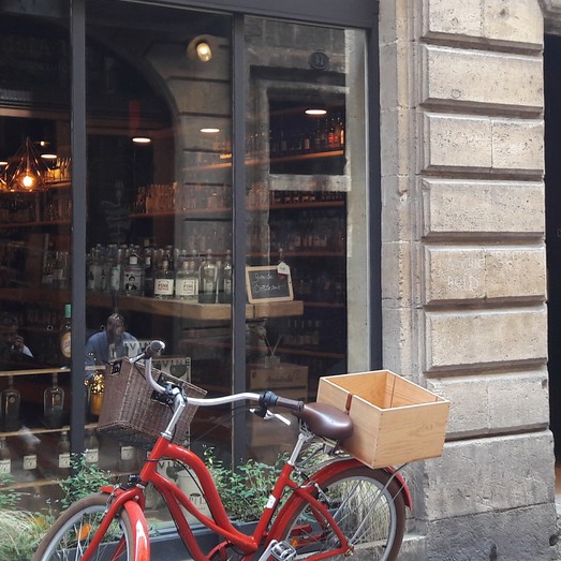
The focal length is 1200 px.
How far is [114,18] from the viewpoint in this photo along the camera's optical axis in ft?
22.5

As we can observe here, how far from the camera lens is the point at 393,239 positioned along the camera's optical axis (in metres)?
7.43

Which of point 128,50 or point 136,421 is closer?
point 136,421

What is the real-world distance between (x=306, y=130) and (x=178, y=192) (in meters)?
0.90

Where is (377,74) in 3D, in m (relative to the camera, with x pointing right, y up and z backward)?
(0.61, 1.32, -7.62)

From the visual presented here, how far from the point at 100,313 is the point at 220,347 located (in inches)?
32.8

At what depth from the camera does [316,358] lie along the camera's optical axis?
7742mm

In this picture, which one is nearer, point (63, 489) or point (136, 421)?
point (136, 421)

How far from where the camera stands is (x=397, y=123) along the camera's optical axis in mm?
7387

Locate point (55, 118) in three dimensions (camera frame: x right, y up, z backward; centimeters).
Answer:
(-128, 92, -694)

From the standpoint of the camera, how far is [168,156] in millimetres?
7439

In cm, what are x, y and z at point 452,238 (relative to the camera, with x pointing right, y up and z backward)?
(107, 26, -745)

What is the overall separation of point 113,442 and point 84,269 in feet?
3.28

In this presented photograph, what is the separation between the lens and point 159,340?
7.31 m

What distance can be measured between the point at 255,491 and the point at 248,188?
5.96 ft

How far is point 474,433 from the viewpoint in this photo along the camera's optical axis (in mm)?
7519

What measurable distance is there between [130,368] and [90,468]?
4.45ft

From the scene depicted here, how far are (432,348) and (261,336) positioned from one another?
1.07m

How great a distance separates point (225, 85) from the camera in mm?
7348

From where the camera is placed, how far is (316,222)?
771 cm

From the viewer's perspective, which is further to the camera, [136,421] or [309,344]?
[309,344]
